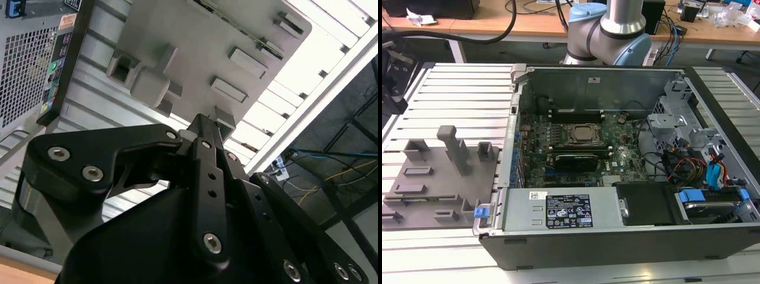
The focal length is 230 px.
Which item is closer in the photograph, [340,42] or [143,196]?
[340,42]

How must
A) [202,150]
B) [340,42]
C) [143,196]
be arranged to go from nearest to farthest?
[202,150], [340,42], [143,196]

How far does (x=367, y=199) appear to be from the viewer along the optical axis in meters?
1.271

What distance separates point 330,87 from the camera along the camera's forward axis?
35.0cm

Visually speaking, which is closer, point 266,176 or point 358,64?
point 266,176

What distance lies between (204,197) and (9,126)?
0.286 metres

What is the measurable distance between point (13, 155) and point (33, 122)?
0.210 ft

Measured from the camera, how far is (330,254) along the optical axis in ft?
0.283

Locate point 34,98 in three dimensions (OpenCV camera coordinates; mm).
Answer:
(-199, -54, 300)

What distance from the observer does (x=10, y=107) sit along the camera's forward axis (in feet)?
0.830

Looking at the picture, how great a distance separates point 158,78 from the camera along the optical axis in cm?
20.9

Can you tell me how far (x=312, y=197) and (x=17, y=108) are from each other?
1.675m

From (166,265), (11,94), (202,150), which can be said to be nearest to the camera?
(166,265)

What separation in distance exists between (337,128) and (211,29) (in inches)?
49.56

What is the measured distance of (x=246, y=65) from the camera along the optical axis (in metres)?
0.322

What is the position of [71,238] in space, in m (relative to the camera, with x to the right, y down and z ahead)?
(-0.032, 0.027, 0.065)

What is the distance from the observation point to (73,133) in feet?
0.281

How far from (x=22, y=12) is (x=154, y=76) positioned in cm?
12.2

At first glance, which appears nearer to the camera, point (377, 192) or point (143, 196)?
point (143, 196)

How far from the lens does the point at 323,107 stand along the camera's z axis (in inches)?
14.31

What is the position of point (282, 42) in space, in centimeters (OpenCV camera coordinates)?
(12.7, -13.0, 31.2)

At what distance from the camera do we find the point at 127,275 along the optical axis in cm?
5.5
